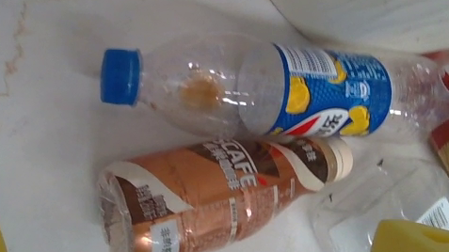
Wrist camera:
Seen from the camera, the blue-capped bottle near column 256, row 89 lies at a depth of 0.205 metres.
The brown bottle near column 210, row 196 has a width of 0.053 metres.
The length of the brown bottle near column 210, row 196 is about 0.163 metres.
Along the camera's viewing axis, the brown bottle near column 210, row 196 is 0.180 metres out.
